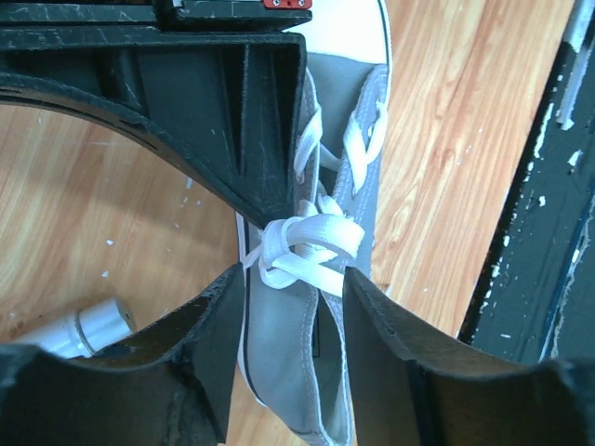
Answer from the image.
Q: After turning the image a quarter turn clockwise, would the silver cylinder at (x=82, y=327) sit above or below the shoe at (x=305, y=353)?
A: Above.
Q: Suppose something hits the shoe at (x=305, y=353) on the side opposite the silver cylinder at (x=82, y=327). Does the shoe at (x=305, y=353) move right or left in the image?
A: Left.
